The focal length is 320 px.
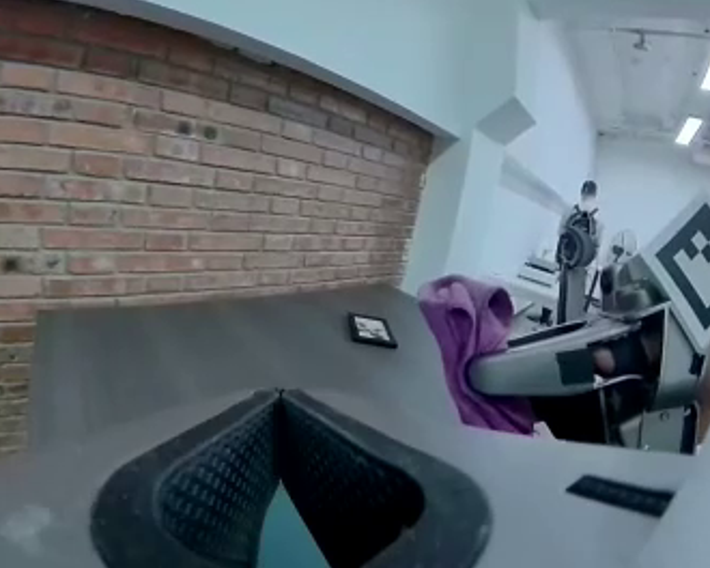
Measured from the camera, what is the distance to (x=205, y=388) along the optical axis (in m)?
0.502

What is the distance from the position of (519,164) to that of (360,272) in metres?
1.445

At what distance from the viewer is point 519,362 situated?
19.9cm

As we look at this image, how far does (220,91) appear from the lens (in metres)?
0.671

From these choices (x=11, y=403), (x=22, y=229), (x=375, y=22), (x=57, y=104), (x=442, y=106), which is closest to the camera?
(x=57, y=104)

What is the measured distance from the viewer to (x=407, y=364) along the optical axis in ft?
2.535

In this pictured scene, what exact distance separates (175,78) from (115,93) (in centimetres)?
14.9

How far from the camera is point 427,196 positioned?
1485 mm

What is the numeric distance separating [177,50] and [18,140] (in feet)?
1.368

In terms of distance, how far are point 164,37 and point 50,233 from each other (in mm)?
527

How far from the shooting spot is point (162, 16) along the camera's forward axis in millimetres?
437

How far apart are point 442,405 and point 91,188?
86.8 cm

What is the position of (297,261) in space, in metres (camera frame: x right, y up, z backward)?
(-0.187, 0.074, -1.074)

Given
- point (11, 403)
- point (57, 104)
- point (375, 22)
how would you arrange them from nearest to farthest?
1. point (57, 104)
2. point (11, 403)
3. point (375, 22)

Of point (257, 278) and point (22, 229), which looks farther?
point (257, 278)

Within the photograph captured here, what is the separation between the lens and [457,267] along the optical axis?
5.093ft

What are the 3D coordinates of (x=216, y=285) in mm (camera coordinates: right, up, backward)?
(-391, -11, -870)

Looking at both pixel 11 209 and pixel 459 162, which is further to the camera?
pixel 459 162

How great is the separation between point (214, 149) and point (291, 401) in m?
0.794

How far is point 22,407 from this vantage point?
0.551 metres

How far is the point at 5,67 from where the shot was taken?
30.2 centimetres

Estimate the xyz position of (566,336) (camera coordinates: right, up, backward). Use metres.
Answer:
(0.134, -0.035, -0.200)

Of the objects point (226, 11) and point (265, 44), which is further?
point (265, 44)
